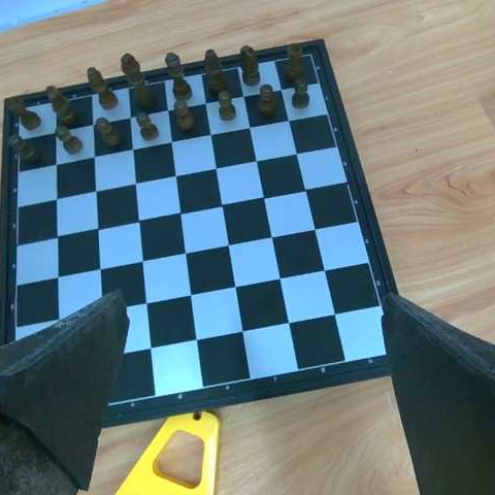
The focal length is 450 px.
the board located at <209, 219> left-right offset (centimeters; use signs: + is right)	-4.0
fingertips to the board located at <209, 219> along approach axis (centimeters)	17.4
